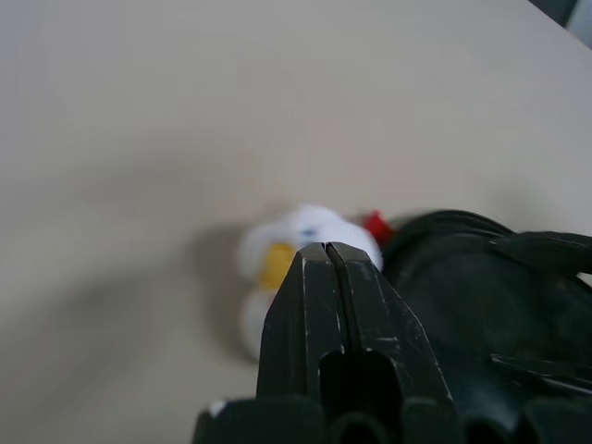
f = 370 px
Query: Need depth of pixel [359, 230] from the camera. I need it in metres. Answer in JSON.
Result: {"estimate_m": 0.166}
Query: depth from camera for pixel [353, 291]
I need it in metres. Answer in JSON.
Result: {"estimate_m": 0.068}
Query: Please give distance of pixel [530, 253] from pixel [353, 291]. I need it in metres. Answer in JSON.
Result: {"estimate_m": 0.184}
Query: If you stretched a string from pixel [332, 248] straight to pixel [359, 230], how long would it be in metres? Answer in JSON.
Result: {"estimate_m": 0.083}
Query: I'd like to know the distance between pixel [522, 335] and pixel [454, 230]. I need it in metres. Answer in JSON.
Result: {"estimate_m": 0.064}
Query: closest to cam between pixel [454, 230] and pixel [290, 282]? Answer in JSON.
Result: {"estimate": "pixel [290, 282]"}
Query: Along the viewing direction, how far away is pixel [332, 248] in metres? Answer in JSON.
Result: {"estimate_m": 0.086}
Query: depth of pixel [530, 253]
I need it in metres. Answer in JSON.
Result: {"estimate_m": 0.205}
